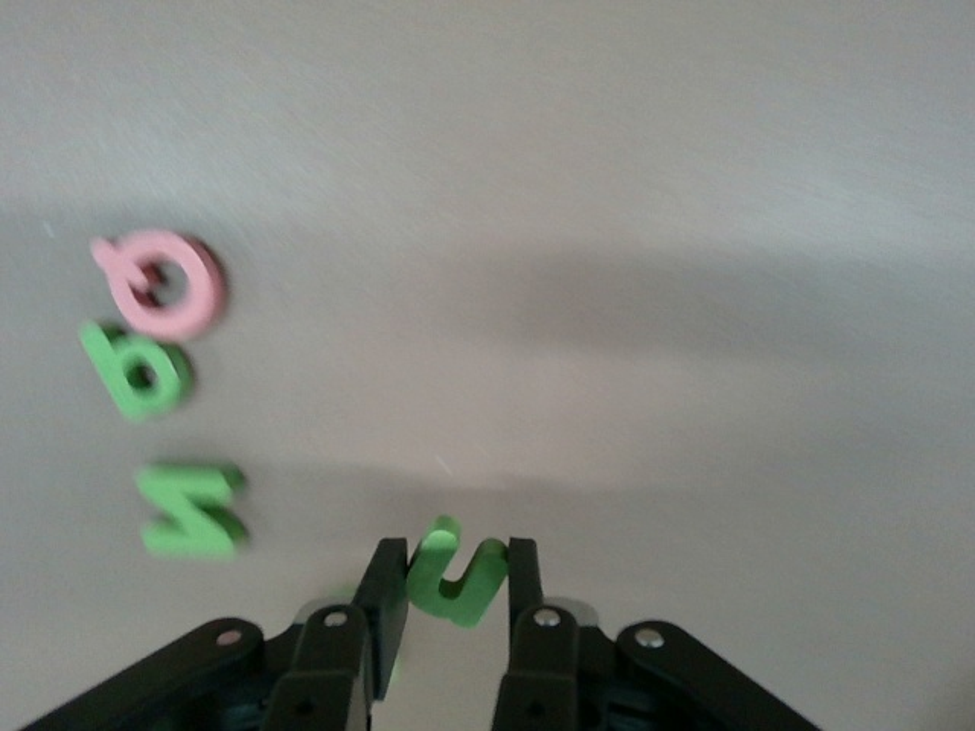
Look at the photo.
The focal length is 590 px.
Prompt: To tow the green Z-shaped letter seen at (194, 495) closer to the centre of the photo, which side of it should the rope be tied to, left or right?
Response: right

Prompt: If the frame stays fixed, which way must the picture move to put the pink letter seen at (130, 262) in the centre, left or right?
Response: right

